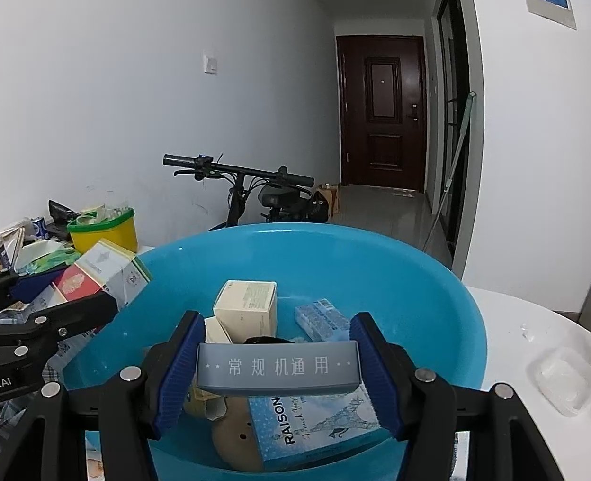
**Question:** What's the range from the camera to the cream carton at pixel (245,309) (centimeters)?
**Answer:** 27.0 centimeters or so.

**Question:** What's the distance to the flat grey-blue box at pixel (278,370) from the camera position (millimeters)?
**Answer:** Roughly 99 millimeters.

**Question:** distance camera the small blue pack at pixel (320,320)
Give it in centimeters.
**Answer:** Its depth is about 30.6 centimeters.

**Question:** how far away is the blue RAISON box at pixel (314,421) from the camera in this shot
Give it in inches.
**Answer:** 6.5 inches or so.

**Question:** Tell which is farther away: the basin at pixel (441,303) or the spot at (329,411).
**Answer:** The basin at pixel (441,303) is further.

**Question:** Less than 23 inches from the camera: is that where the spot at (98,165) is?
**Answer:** no

